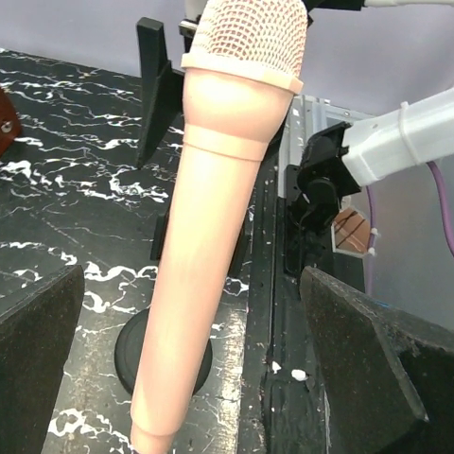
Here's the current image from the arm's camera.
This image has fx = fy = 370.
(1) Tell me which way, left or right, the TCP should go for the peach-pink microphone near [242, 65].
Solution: Right, as far as I can tell.
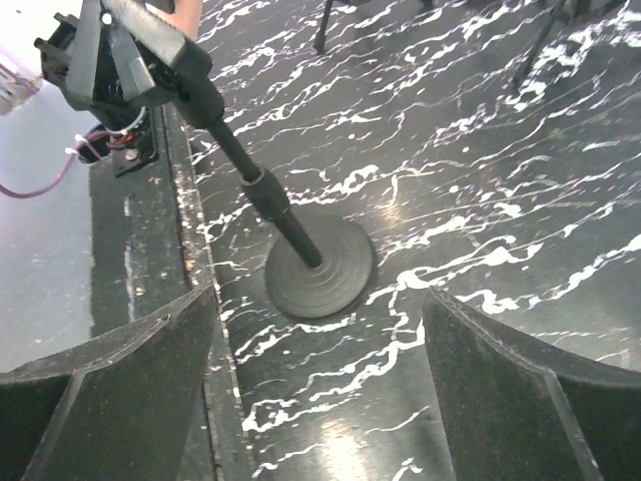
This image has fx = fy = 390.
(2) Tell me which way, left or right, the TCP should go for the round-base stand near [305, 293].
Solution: Left, as far as I can tell.
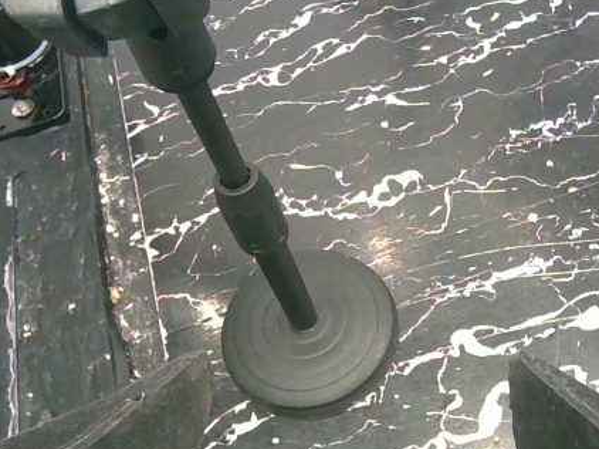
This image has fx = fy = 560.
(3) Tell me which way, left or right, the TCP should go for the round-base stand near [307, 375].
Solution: Left, as far as I can tell.
